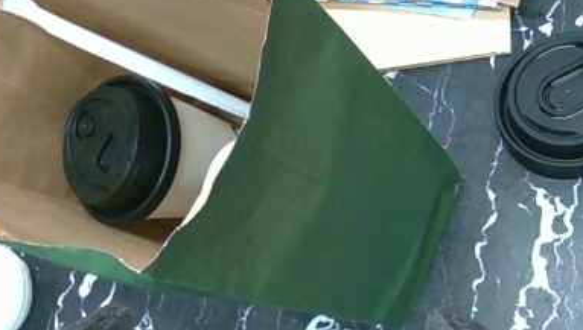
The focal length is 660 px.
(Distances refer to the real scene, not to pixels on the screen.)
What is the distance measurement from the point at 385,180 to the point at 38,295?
37.9cm

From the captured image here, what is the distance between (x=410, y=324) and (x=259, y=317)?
11.3 cm

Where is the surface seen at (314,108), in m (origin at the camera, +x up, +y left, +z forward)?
(0.021, -0.009, 0.254)

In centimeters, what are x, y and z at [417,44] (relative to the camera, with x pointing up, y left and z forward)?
(8.4, -8.9, 47.6)

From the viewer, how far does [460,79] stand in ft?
1.51

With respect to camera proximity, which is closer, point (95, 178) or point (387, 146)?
point (387, 146)

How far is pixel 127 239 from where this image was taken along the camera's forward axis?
380mm

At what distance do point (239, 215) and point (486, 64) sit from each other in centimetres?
28.2

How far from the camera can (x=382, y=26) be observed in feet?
1.61

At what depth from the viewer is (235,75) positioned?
1.385ft

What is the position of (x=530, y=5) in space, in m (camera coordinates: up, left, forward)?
(0.107, -0.161, 0.453)

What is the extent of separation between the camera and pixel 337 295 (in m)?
0.32

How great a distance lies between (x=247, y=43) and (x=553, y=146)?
0.619 feet

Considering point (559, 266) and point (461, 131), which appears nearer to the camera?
point (559, 266)

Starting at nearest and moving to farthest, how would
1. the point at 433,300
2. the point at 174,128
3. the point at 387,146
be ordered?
the point at 387,146 → the point at 174,128 → the point at 433,300

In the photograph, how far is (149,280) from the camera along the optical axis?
0.21 metres

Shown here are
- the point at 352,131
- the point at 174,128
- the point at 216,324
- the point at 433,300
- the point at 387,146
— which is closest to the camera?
the point at 352,131

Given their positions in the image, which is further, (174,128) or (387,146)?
(174,128)

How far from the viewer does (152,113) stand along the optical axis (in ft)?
1.26

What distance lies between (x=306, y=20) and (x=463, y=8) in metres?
0.25

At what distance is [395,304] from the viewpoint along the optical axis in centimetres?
39.0

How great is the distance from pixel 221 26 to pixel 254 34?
1.9 centimetres

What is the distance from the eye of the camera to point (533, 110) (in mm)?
400
